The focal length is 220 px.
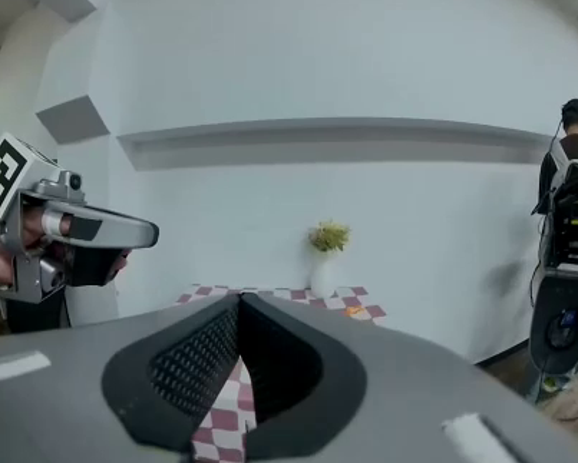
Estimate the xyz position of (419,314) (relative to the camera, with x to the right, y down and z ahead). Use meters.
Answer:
(0.693, 0.450, 1.099)

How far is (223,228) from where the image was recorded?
38.90 inches

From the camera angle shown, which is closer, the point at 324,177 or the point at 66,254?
the point at 66,254

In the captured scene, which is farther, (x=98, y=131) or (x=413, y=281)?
(x=413, y=281)

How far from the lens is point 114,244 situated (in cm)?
15.0

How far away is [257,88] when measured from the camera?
733 millimetres

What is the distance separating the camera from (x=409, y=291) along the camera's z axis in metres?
1.07

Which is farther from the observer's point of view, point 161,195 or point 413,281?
point 413,281

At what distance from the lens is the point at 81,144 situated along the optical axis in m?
0.70

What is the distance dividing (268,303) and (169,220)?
1.05 m

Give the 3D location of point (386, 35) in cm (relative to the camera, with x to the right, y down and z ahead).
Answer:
(48.9, -84.0, 71.8)

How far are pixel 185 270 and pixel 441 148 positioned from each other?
4.665 feet

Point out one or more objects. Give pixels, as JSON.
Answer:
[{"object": "table", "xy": [227, 412]}]

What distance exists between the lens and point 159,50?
2.185 ft

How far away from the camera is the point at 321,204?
98.4cm

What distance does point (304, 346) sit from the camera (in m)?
0.07

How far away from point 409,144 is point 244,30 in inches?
36.52

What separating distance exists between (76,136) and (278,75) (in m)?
1.04
